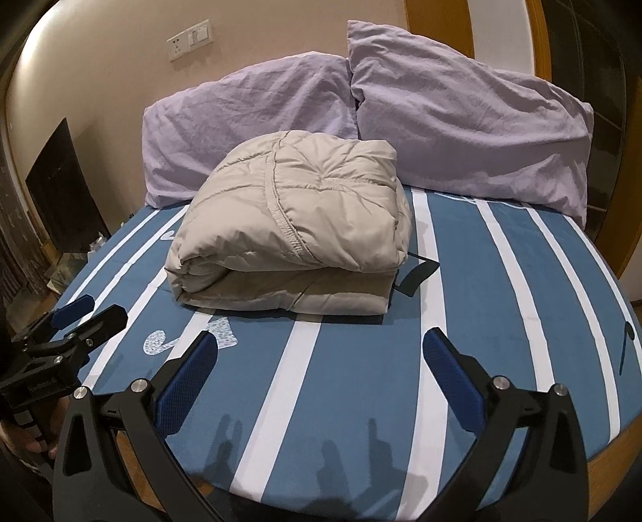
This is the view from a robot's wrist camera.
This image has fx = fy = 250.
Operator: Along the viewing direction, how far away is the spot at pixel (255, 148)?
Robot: 13.2 in
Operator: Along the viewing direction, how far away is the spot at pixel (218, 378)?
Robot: 8.4 in
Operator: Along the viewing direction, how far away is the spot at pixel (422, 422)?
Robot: 6.3 in
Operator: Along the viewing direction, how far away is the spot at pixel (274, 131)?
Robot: 18.3 in
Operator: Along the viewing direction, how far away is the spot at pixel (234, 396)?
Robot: 7.8 in
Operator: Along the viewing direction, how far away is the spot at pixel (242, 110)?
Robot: 17.8 in
